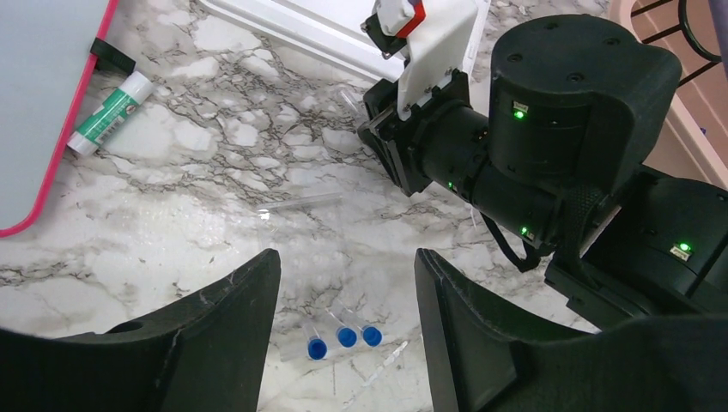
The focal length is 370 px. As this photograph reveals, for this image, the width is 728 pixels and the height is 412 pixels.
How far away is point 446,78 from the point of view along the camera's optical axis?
250 mm

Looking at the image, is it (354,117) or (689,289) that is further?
(354,117)

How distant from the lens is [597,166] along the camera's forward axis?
16.0cm

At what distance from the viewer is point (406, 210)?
1.247ft

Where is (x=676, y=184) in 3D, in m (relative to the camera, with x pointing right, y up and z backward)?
(0.156, 0.013, -0.186)

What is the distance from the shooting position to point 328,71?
0.368m

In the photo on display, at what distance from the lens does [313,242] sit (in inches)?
13.86

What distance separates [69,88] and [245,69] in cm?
13.7

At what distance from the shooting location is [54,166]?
0.281 meters

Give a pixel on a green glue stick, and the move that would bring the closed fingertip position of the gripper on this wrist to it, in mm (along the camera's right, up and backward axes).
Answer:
(106, 116), offset (-204, 95, -148)

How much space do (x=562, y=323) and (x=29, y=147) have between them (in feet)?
1.722

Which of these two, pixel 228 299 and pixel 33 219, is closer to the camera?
pixel 228 299

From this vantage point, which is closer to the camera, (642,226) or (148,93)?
(642,226)

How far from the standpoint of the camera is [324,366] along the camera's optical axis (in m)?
0.346

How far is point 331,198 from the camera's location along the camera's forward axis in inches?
14.17

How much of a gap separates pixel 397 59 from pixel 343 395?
0.333m

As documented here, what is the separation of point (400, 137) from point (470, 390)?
0.191 metres

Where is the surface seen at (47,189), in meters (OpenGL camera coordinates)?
(-0.245, 0.016, -0.281)
